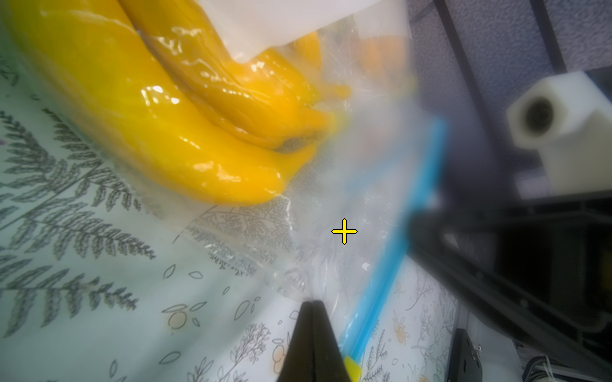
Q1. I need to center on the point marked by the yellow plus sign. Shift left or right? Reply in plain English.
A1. From what I can see, right.

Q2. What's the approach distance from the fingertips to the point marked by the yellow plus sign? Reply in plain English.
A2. The point marked by the yellow plus sign is 0.097 m ahead.

